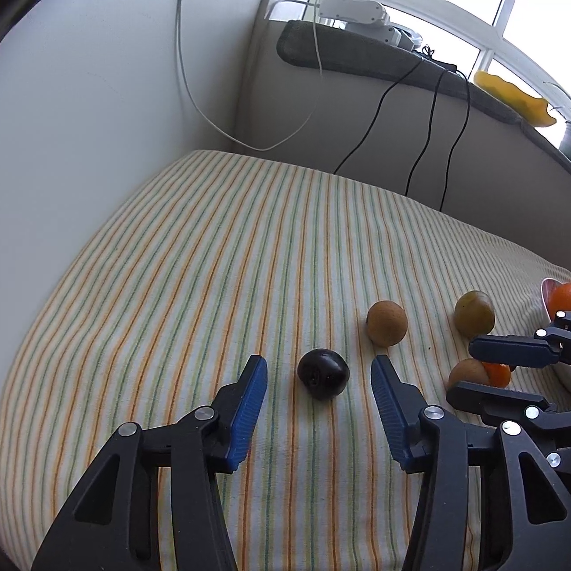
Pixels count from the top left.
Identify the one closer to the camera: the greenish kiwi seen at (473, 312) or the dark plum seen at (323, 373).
The dark plum.
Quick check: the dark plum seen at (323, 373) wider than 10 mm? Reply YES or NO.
YES.
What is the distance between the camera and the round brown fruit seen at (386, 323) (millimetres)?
147 mm.
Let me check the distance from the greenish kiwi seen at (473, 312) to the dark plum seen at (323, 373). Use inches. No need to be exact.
5 in.
